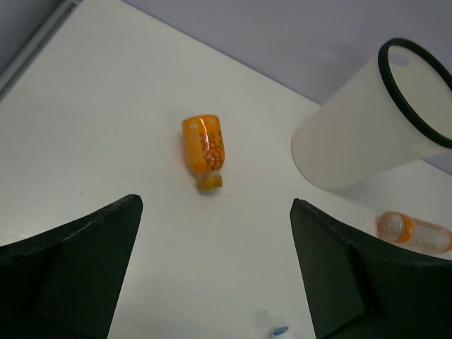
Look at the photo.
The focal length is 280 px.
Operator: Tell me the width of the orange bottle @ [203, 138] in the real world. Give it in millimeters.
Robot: 60 mm
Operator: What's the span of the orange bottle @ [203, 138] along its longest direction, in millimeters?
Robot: 116 mm
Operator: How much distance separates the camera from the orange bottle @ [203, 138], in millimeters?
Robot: 428 mm
